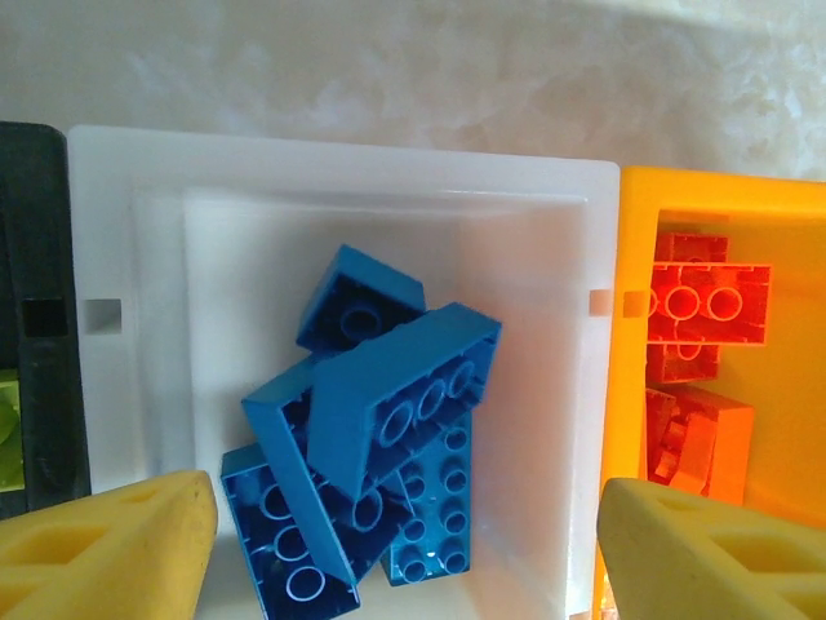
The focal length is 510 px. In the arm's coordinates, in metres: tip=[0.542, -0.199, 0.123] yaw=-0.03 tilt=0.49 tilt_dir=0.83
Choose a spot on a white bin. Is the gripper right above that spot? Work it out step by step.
White bin: at (336, 149)
Spot straight below the gripper: (363, 439)
Error right in the picture ~ -0.009 m
Error up in the picture ~ 0.068 m
Picture right, in the arm's axes = (cos(yaw), sin(yaw)) = (cos(-0.03), sin(-0.03)) = (1.000, -0.030)
Picture up, in the arm's axes = (-sin(yaw), cos(yaw)) = (0.030, 1.000)
Move = error right * picture right + error up * picture up = -0.009 * (1.000, -0.030) + 0.068 * (0.030, 1.000) = (-0.007, 0.068) m
Goal = tip + move = (0.542, -0.199) + (-0.007, 0.068) = (0.535, -0.131) m
Length of the move = sqrt((-0.007)**2 + 0.068**2) = 0.068 m
Lined up (within 0.02 m)? 0.068 >= 0.02, so no
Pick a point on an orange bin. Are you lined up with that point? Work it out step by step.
Orange bin: at (723, 194)
Spot straight below the gripper: (363, 439)
Error right in the picture ~ 0.095 m
Error up in the picture ~ 0.064 m
Picture right, in the arm's axes = (cos(yaw), sin(yaw)) = (cos(-0.03), sin(-0.03)) = (1.000, -0.030)
Picture up, in the arm's axes = (-sin(yaw), cos(yaw)) = (0.030, 1.000)
Move = error right * picture right + error up * picture up = 0.095 * (1.000, -0.030) + 0.064 * (0.030, 1.000) = (0.097, 0.061) m
Goal = tip + move = (0.542, -0.199) + (0.097, 0.061) = (0.639, -0.138) m
Length of the move = sqrt(0.097**2 + 0.061**2) = 0.115 m
Lined up (within 0.02 m)? 0.115 >= 0.02, so no
